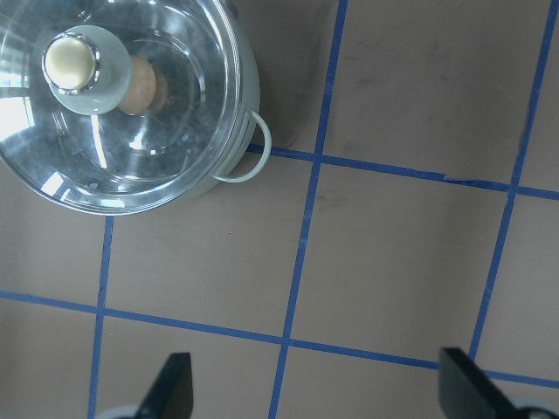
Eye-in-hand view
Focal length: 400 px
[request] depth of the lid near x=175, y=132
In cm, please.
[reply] 41.7 centimetres
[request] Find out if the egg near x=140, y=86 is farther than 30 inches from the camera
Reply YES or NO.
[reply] NO
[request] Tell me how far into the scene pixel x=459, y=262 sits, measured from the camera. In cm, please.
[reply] 49.8 centimetres
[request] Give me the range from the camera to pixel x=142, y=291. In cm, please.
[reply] 51.9 centimetres
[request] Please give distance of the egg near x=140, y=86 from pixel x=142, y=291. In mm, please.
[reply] 263 millimetres
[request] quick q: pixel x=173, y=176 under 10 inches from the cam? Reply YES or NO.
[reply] NO
